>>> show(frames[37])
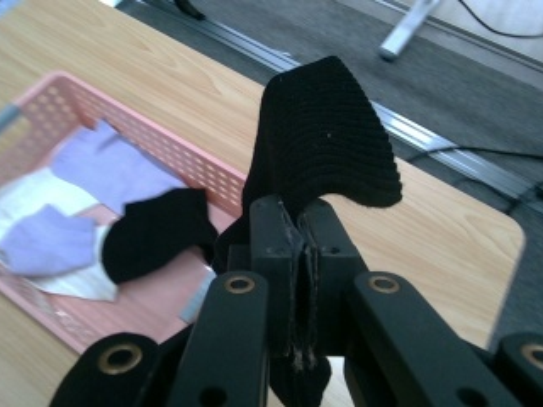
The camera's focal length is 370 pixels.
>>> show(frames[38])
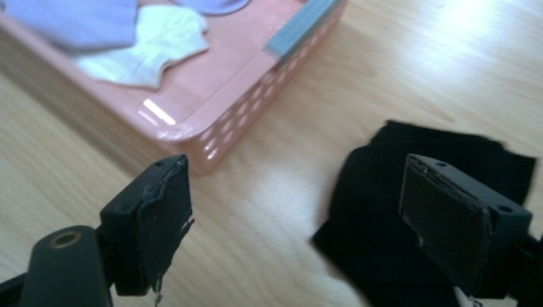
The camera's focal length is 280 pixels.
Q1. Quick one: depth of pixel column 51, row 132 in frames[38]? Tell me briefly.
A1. Approximately 20 cm.

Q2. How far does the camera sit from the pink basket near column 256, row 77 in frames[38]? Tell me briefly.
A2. Its depth is about 13 cm.

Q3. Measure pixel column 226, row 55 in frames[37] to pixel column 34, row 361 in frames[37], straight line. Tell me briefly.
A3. I get 123 cm.

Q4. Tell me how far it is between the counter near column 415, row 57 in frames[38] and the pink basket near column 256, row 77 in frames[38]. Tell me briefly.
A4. Just about 18 cm.

